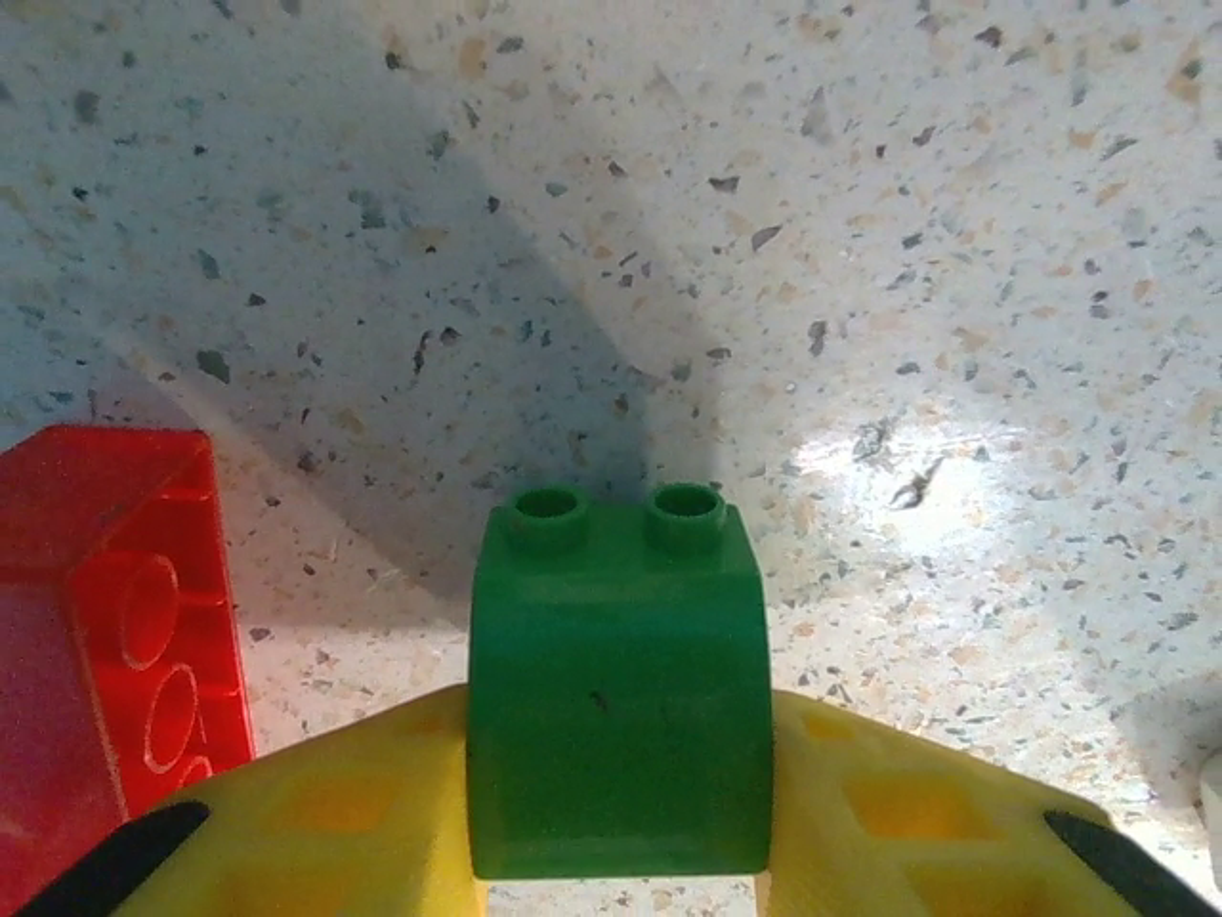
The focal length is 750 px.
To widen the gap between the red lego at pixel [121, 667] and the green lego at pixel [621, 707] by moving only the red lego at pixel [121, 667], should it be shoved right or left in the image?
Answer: left
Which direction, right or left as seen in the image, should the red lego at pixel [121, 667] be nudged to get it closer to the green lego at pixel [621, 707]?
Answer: right
